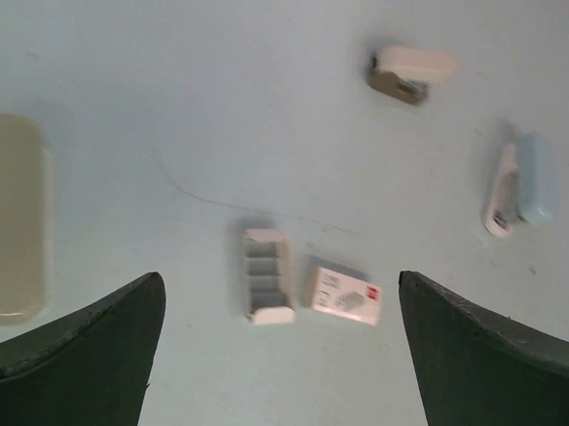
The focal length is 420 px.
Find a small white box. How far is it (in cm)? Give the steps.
Position in the image: (344, 297)
Endpoints: (338, 316), (351, 278)
Apparent size = √((351 − 338)² + (316 − 278)²) = 40 px
True size ≈ 2.9 cm
Depth = focal length × true size / apparent size = 420 × 2.9 / 40 = 30.4 cm
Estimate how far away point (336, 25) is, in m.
0.38
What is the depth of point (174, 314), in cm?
26.6
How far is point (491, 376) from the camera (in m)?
0.08
